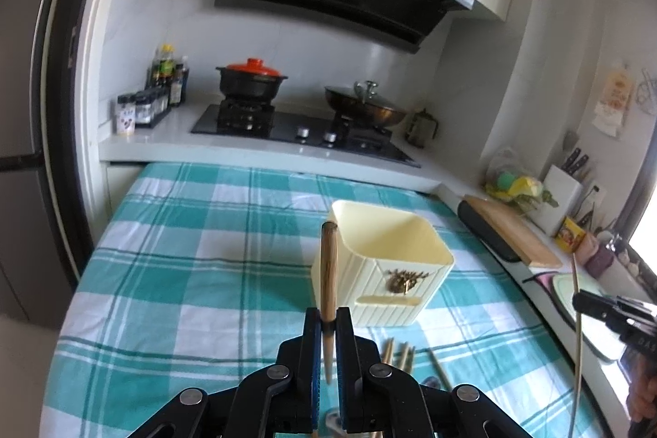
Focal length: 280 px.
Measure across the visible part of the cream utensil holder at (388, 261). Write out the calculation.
True span ≈ 17.8 cm
Edge pixels: (387, 207), (400, 325)
Apparent span = sqrt((400 - 387)^2 + (325 - 207)^2) = 119 px
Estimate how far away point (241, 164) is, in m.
0.669
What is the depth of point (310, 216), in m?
0.582
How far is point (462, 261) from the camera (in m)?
0.598
